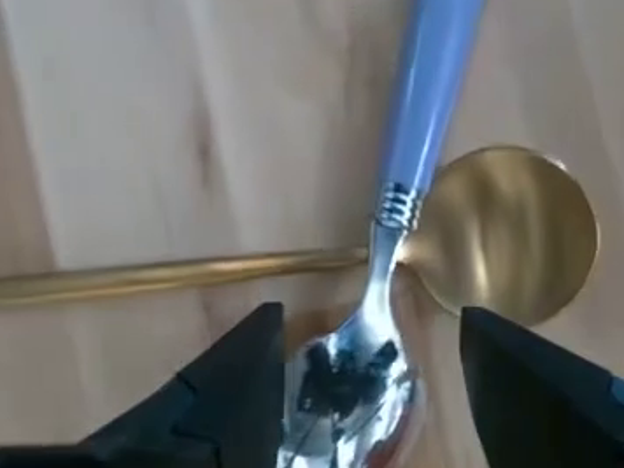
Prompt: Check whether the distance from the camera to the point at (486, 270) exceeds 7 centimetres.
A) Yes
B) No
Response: A) Yes

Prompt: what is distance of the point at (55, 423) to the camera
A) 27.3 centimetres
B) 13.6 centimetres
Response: B) 13.6 centimetres

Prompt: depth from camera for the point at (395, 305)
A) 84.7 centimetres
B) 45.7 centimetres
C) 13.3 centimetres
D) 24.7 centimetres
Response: C) 13.3 centimetres

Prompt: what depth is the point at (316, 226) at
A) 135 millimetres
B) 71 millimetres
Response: A) 135 millimetres

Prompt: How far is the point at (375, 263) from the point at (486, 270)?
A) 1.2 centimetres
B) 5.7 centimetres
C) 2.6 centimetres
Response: C) 2.6 centimetres

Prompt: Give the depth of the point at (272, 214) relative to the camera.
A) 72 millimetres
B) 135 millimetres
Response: B) 135 millimetres

